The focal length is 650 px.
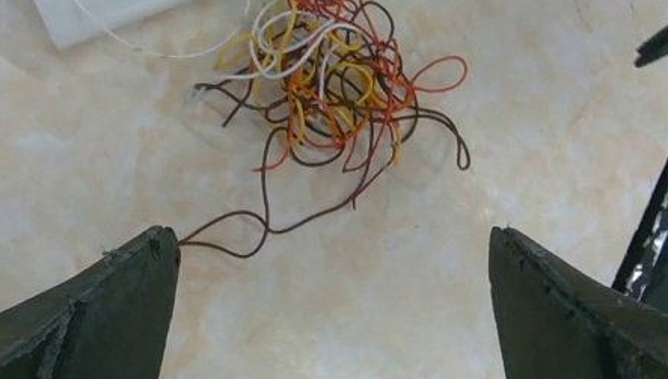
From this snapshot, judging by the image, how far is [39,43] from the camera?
0.334m

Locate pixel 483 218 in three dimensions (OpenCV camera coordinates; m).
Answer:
(0.085, 0.016, 0.373)

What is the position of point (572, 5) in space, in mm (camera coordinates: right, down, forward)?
(153, -118, 413)

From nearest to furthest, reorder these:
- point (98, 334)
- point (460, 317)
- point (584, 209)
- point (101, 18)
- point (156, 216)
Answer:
point (98, 334)
point (101, 18)
point (156, 216)
point (460, 317)
point (584, 209)

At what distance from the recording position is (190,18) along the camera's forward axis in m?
0.355

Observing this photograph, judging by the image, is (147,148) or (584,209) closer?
(147,148)

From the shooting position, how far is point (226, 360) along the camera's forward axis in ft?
1.078

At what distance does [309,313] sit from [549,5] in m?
0.244

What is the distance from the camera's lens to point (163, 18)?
13.83 inches

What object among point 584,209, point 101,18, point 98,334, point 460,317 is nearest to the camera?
point 98,334

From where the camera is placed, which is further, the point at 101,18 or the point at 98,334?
the point at 101,18

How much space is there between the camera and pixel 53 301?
100mm

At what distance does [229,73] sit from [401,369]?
7.22 inches

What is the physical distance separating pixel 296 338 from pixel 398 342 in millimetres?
55

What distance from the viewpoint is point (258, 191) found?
34.7 centimetres

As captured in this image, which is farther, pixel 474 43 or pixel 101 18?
pixel 474 43

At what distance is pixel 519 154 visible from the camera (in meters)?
0.386

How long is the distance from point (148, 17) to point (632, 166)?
0.976ft

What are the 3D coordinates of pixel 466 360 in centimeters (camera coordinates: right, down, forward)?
(7.2, 9.2, 35.6)

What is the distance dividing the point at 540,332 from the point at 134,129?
27.0cm

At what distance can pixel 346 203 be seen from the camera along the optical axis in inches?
13.98

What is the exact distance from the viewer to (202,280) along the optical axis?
333 millimetres

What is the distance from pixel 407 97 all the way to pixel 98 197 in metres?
0.175
